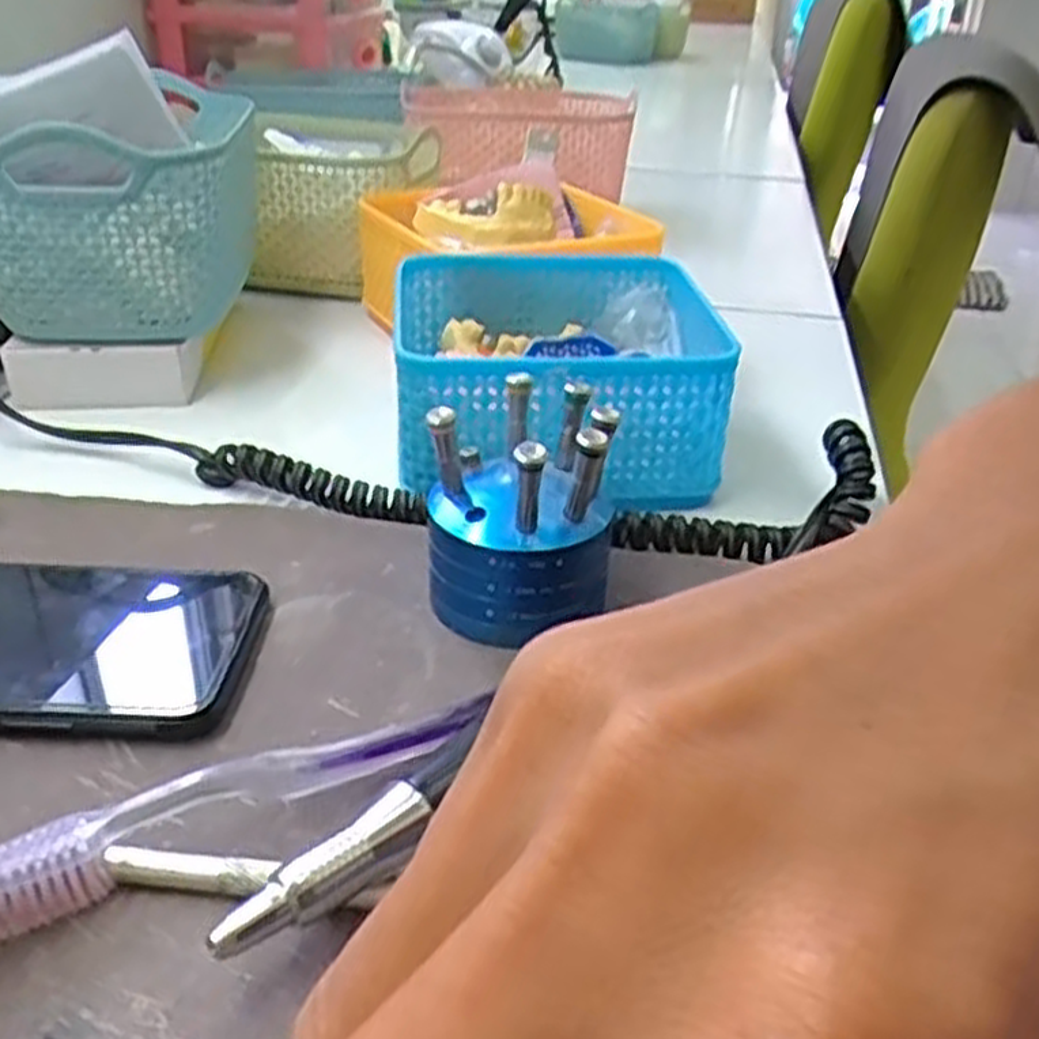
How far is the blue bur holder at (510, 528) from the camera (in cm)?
32.9
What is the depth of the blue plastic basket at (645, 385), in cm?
44.0
